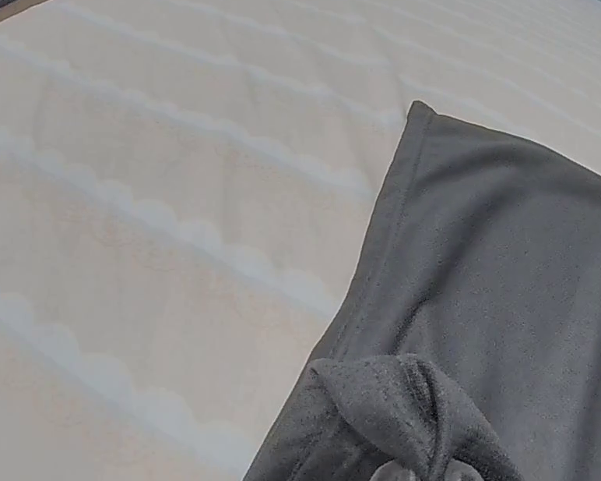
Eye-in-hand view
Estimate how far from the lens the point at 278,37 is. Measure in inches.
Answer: 14.2
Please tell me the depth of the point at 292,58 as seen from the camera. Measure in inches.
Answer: 13.2
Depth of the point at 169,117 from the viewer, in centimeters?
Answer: 27.1
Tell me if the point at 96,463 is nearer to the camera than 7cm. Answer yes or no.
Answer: No.
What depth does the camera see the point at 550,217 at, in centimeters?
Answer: 23.6
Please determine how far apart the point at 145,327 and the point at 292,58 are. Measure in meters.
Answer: 0.253
